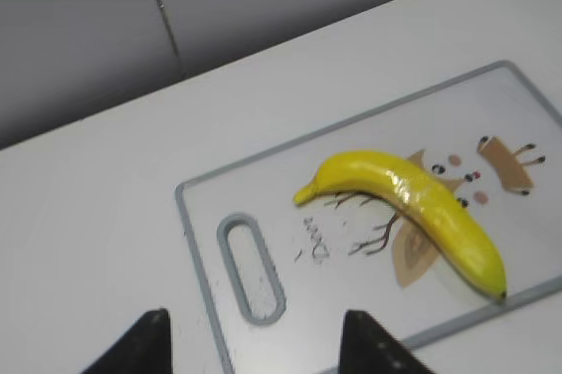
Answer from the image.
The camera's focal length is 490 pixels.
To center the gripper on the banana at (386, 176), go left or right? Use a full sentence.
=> To center on the banana at (386, 176), the arm must translate right.
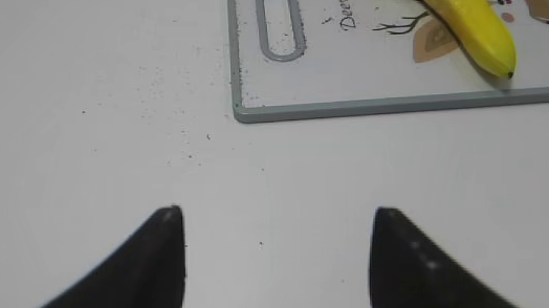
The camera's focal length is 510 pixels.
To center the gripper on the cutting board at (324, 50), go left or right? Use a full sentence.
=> To center on the cutting board at (324, 50), the arm must translate right.
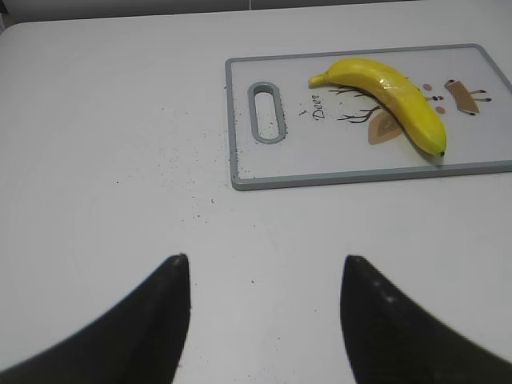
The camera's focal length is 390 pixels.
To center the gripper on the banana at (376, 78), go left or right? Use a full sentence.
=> To center on the banana at (376, 78), the arm must translate right.
